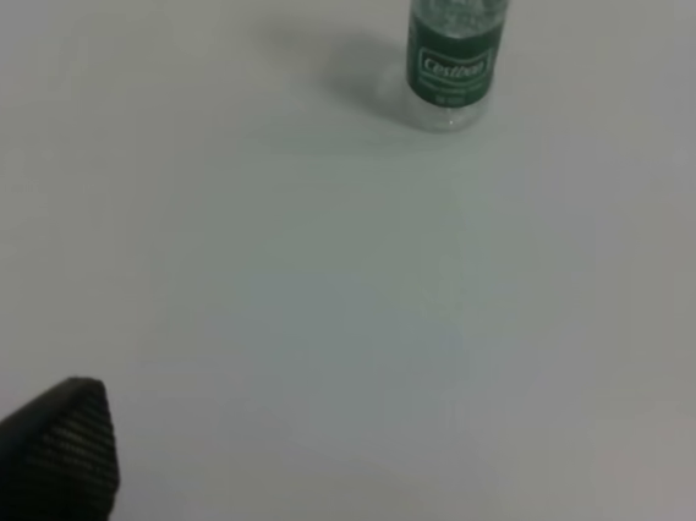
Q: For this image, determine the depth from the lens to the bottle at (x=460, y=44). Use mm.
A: The bottle at (x=460, y=44) sits about 398 mm away.
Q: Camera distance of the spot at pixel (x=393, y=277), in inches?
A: I'd estimate 16.0 in.
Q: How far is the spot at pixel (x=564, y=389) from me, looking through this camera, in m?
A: 0.371 m, roughly.
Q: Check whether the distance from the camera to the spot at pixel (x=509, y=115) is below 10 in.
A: No.
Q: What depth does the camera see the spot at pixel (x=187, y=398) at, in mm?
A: The camera is 368 mm from the spot at pixel (x=187, y=398).
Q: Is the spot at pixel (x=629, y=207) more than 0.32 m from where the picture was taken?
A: Yes.
